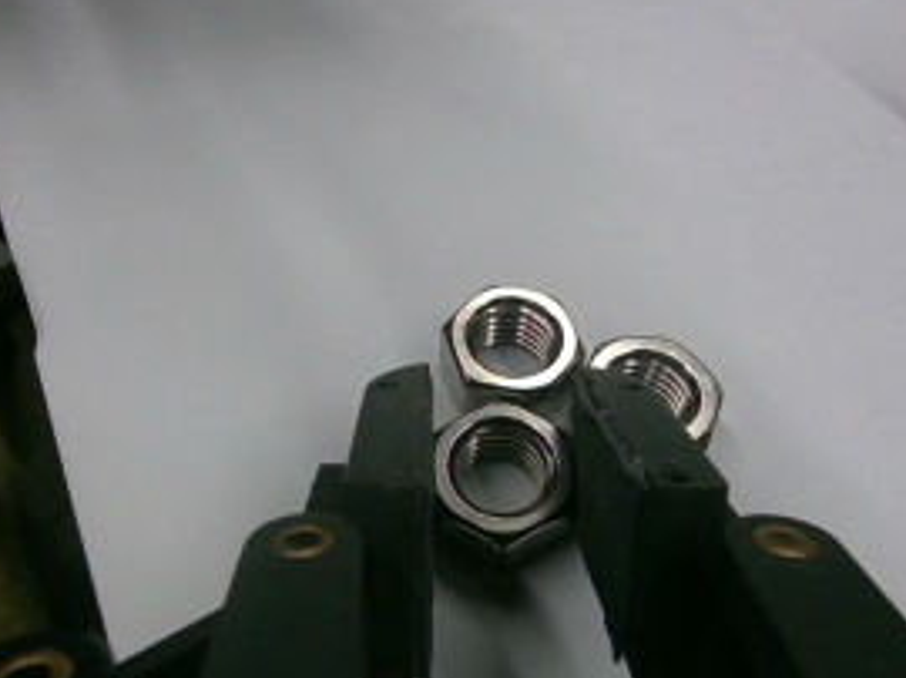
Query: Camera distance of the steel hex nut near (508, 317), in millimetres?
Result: 109
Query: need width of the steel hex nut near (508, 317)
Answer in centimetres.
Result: 2.0
